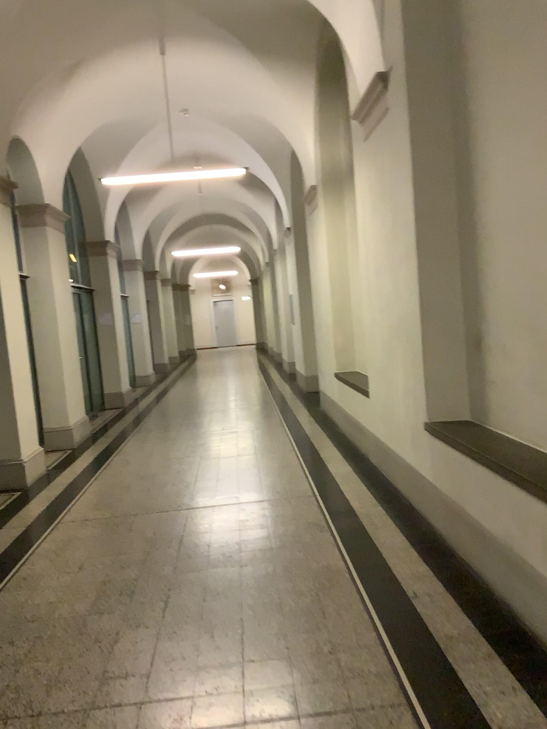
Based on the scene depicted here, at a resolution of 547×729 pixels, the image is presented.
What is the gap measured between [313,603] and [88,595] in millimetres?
1263

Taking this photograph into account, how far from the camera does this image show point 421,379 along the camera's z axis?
3.94 meters

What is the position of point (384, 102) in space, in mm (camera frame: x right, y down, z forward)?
(777, -1758, 4203)

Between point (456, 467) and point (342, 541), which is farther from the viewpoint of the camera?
point (342, 541)

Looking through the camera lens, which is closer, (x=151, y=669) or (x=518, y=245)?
(x=151, y=669)

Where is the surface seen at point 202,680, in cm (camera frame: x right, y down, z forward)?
(-29, 133, 249)

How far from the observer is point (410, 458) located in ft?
14.4

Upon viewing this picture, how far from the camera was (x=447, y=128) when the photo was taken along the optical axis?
12.1 ft

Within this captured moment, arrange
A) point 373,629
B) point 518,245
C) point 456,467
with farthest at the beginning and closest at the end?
point 456,467 > point 518,245 > point 373,629

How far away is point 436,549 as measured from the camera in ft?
11.9

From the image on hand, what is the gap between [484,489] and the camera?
3.06 meters

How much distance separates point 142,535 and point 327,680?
6.98 ft

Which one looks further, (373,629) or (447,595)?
(447,595)

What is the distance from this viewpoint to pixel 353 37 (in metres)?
4.32

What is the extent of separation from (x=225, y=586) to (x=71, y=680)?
97 centimetres

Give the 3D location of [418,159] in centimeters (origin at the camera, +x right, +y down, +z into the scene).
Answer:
(91, -122, 377)

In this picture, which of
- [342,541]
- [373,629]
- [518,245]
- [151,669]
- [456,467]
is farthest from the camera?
[342,541]

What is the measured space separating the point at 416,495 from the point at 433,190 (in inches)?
83.0

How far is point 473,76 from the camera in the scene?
3361 mm

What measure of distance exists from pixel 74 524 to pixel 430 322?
301 centimetres

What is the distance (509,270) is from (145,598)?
259 centimetres

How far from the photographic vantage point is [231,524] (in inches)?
169

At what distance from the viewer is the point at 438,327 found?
3857 millimetres
